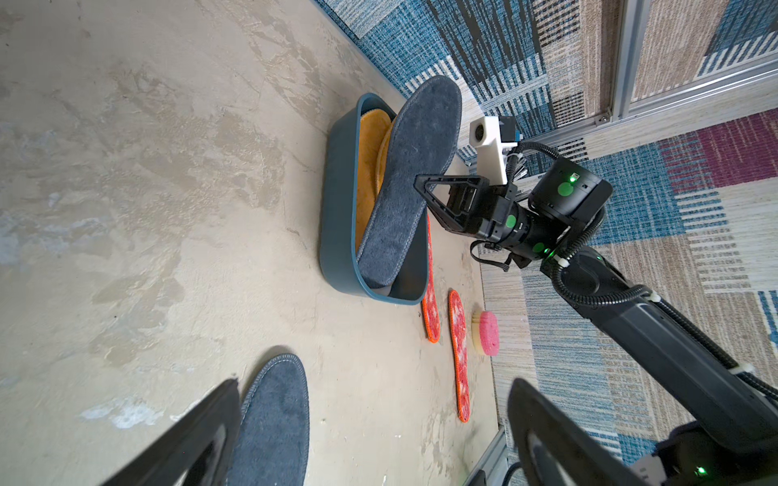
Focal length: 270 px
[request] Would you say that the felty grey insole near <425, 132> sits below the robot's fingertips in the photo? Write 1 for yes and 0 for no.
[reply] 0.
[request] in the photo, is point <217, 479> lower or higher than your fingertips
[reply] Point <217, 479> is lower in the photo.
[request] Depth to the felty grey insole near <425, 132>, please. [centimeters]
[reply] I'd say 34.1 cm.
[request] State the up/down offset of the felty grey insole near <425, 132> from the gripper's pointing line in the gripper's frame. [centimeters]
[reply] 4.2 cm up in the tool frame.
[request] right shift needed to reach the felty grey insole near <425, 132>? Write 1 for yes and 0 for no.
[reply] 1
